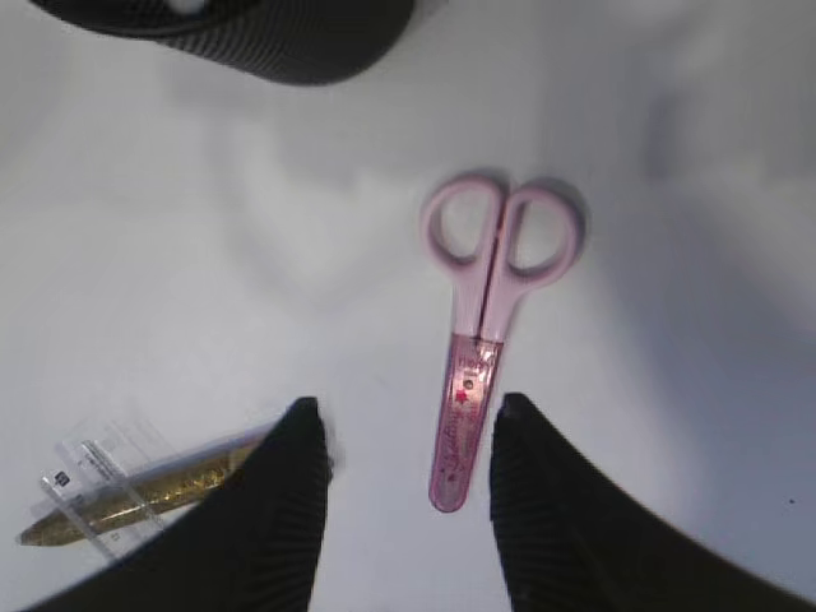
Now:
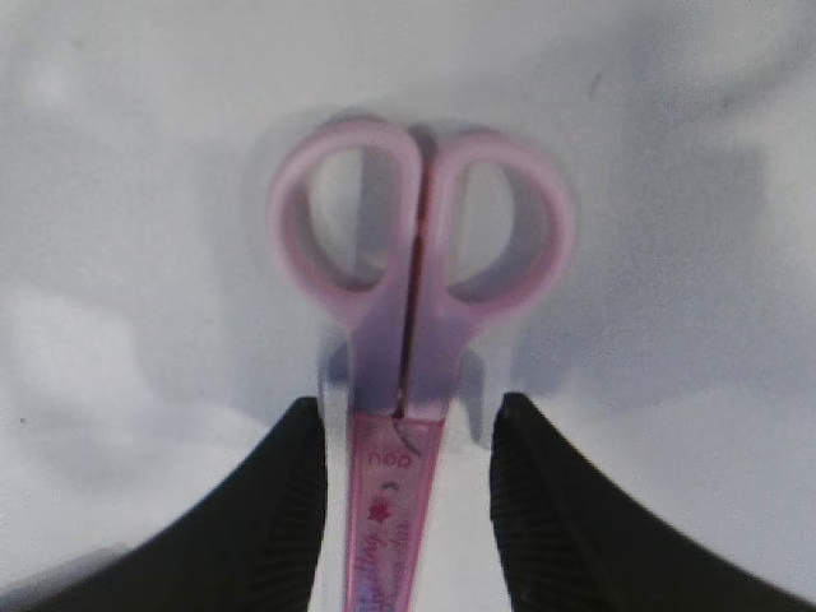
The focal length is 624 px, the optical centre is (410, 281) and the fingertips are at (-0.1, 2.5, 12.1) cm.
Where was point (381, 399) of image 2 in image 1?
[469, 327]
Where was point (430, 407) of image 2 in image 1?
[496, 334]
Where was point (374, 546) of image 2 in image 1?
[456, 419]
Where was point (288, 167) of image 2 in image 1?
[433, 200]
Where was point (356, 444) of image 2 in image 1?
[453, 351]
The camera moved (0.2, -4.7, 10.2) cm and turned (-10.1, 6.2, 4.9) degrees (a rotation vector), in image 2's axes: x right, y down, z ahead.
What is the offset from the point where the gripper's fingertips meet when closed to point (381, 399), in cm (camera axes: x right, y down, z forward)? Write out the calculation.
Same point in image 1: (469, 327)
Lens distortion: small
Corrected for the turn = (469, 327) rotated by (10.1, -6.2, -4.9) degrees = (400, 214)
Parallax in y = 214 − 399 = -185 px
Pixels from centre = 214 − 281 = -67 px
Depth = (focal length × move down − pixels from centre × move ahead) / parallax = (624 × (-4.7) − (-67) × 10.2) / (-185) = (-2932.8 − (-683.4)) / (-185) = -2249.4 / (-185) = 12.2 cm
Right of the camera = (x − centre x) × depth / focal length = (381 − 410) × 12.2 / 624 = -0.6 cm
Down from the camera = (y − centre y) × depth / focal length = (399 − 281) × 12.2 / 624 = 2.3 cm
Offset = (right, down, depth) − fingertips = (-0.6, 2.3, 12.2) − (-0.1, 2.5, 12.1) = (-0.5, -0.2, 0.1) cm
Would the fingertips close on that exact spot? yes
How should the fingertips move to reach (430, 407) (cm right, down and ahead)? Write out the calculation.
Same point in image 1: (496, 334)
Lens distortion: small
Corrected for the turn = (496, 334) rotated by (10.1, -6.2, -4.9) degrees = (427, 219)
Parallax in y = 219 − 407 = -188 px
Pixels from centre = 219 − 281 = -62 px
Depth = (focal length × move down − pixels from centre × move ahead) / parallax = (624 × (-4.7) − (-62) × 10.2) / (-188) = (-2932.8 − (-632.4)) / (-188) = -2300.4 / (-188) = 12.2 cm
Right of the camera = (x − centre x) × depth / focal length = (430 − 410) × 12.2 / 624 = 0.4 cm
Down from the camera = (y − centre y) × depth / focal length = (407 − 281) × 12.2 / 624 = 2.5 cm
Offset = (right, down, depth) − fingertips = (0.4, 2.5, 12.2) − (-0.1, 2.5, 12.1) = (0.5, 0.0, 0.1) cm
Would the fingertips close on that exact spot? yes
